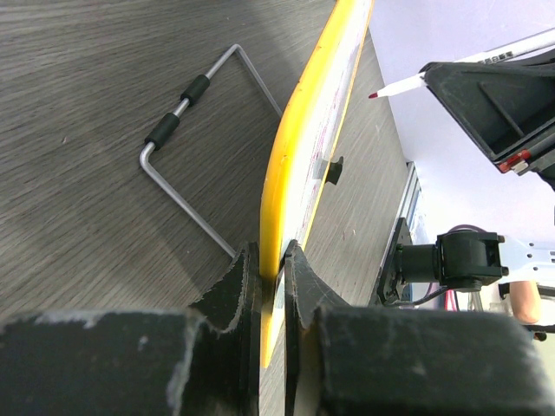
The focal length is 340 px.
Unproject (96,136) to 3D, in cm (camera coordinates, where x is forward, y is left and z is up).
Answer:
(18.0, 9.7, 3.9)

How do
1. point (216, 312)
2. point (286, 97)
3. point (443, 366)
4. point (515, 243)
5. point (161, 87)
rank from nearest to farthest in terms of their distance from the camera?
point (443, 366)
point (216, 312)
point (161, 87)
point (286, 97)
point (515, 243)

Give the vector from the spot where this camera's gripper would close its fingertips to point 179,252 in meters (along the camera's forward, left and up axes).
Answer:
(0.067, 0.059, -0.009)

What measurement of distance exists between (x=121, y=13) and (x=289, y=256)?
0.18 m

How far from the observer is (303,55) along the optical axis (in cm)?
39.5

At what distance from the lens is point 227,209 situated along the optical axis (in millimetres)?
257

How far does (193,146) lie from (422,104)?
0.60m

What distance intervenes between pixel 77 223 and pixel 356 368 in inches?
6.83

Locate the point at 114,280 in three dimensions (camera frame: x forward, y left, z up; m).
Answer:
(0.180, 0.087, -0.037)

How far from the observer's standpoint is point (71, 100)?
17.2 cm

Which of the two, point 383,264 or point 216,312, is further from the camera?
point 383,264

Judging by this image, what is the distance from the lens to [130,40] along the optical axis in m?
0.20

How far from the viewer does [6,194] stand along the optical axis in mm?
145

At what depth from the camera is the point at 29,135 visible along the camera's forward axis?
154mm

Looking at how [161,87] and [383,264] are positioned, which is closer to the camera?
[161,87]

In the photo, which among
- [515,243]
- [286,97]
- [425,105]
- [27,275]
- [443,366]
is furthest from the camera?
[425,105]

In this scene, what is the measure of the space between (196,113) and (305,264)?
168 mm

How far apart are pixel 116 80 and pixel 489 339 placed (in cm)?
21.6

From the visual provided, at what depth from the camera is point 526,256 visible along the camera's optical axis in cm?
46.9

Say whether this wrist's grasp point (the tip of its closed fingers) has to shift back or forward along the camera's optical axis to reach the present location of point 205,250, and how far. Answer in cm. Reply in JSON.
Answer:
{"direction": "forward", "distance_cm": 8.5}

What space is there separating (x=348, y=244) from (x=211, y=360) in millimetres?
409

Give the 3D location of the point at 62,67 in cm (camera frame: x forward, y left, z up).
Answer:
(17.0, 10.9, 7.2)

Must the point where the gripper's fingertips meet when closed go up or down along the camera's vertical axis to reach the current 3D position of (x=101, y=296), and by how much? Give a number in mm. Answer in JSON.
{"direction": "down", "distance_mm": 26}

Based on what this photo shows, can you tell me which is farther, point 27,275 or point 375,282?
point 375,282

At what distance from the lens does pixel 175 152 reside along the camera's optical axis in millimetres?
223

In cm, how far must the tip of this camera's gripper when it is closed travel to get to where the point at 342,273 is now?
28.2

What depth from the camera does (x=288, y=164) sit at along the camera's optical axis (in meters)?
0.08
